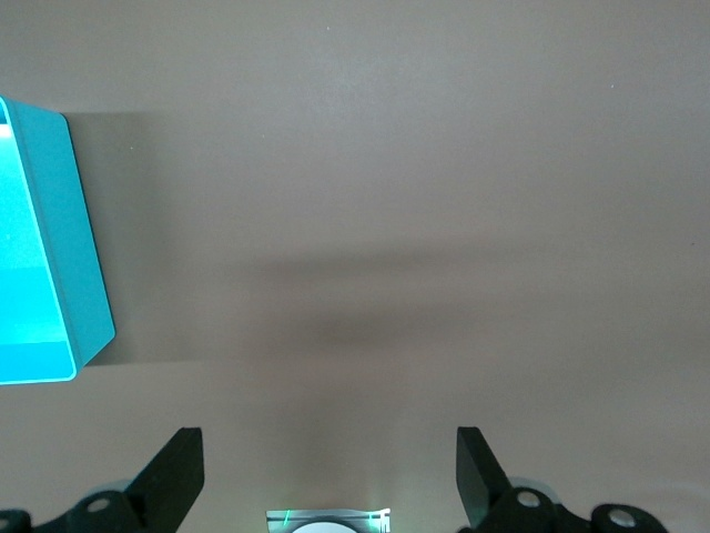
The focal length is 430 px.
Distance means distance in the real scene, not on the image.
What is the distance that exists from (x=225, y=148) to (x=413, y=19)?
0.881ft

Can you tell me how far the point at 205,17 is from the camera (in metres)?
0.492

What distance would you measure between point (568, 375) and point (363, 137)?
439 millimetres

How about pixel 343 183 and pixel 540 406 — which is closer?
pixel 343 183

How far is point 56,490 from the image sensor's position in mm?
677

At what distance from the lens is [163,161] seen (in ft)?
1.762

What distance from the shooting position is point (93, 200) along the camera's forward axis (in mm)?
551

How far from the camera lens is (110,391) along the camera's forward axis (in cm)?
62.8

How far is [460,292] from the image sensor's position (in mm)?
579

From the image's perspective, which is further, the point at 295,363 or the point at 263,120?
the point at 295,363

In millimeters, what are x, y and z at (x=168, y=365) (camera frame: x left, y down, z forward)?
(274, 136, 615)

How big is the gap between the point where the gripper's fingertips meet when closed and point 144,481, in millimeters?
69

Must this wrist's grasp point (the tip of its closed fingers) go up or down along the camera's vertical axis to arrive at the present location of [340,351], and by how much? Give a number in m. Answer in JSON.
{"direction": "down", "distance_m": 0.050}

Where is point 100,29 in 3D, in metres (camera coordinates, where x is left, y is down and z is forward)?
(0.301, -0.282, 0.497)

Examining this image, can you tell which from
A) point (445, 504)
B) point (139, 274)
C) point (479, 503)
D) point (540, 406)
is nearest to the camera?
point (479, 503)

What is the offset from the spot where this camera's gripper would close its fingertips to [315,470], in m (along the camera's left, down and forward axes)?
(0.056, 0.245, 0.497)

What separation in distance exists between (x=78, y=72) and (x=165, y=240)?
220 millimetres

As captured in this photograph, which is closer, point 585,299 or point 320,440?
point 585,299

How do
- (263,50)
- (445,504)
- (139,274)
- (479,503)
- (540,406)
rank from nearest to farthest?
(479,503) → (263,50) → (139,274) → (540,406) → (445,504)

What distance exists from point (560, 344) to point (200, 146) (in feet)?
1.800

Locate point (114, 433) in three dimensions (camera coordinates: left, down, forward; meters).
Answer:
(0.370, 0.246, 0.647)

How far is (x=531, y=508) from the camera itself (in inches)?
3.93

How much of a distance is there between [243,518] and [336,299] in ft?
1.334

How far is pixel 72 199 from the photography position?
1.714ft

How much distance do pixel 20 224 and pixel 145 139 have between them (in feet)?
0.677

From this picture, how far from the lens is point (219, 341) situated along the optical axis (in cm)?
60.4

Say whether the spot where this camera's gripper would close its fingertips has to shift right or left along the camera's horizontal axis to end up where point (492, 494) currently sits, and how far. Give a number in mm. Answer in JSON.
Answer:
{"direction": "right", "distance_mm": 46}
